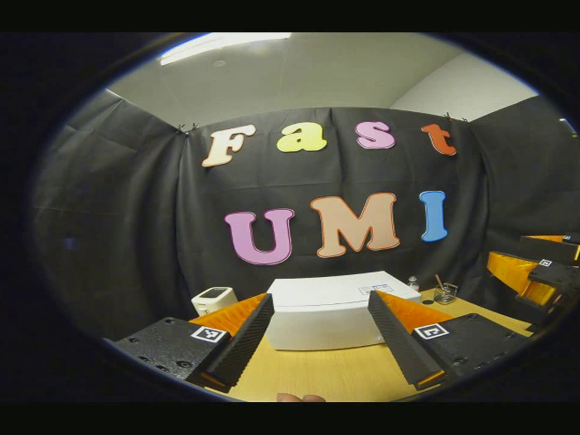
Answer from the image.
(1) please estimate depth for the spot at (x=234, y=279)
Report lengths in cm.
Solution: roughly 77.8 cm
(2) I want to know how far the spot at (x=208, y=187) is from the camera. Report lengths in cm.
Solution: roughly 80.6 cm
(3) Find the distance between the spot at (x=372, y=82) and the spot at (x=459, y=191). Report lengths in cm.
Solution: roughly 133.4 cm
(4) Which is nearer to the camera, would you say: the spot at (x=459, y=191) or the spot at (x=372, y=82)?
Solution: the spot at (x=459, y=191)
